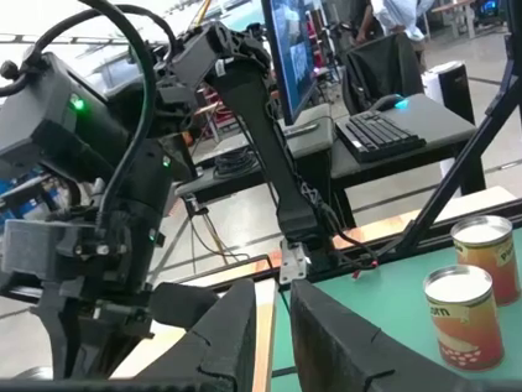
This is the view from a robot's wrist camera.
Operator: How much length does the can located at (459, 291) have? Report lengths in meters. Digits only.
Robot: 0.115
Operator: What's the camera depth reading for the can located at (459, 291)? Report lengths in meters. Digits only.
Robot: 0.424
